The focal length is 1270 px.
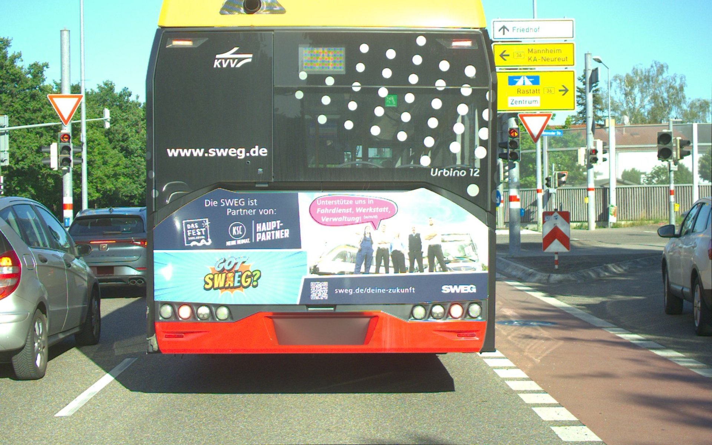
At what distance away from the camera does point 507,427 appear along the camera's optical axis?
28.1ft

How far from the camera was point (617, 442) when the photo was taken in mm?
8060

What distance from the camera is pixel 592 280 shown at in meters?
23.2

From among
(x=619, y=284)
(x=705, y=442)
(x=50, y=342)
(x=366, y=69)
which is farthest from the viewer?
(x=619, y=284)

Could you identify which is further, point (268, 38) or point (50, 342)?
point (50, 342)

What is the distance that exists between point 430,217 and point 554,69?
22.3m

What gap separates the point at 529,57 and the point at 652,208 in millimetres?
36360

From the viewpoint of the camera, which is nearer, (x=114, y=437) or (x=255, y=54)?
(x=114, y=437)

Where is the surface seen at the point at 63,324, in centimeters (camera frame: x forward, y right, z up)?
(1147, -261, -95)

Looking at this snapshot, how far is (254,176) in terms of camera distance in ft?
29.7

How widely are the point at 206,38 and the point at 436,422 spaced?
313 cm

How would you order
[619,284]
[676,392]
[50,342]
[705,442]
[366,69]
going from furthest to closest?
1. [619,284]
2. [50,342]
3. [676,392]
4. [366,69]
5. [705,442]

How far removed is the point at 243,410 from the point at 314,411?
1.70ft

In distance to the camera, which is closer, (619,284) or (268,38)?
(268,38)

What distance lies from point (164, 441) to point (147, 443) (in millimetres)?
135

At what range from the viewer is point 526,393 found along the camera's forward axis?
33.1ft

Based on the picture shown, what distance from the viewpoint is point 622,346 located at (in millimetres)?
13273

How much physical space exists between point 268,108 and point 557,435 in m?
3.01

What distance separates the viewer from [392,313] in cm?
909

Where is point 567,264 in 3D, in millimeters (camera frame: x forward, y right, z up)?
(23689, 3984, -857)

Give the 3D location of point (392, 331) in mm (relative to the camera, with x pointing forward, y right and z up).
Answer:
(9107, 277, -806)

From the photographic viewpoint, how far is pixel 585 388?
1033cm

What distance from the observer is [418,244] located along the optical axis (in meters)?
9.08
